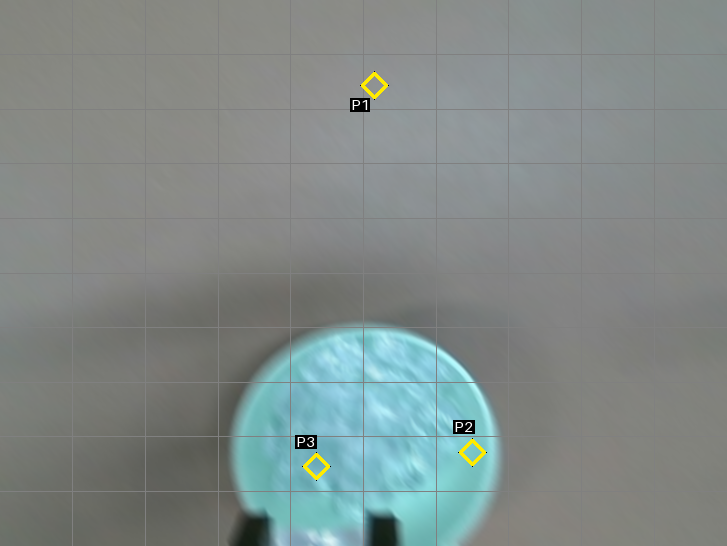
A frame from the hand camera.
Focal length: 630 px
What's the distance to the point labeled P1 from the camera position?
35.3 centimeters
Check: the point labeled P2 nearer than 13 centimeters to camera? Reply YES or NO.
NO
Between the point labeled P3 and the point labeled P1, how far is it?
21.2 centimeters
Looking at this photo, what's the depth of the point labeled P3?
34.5 centimeters
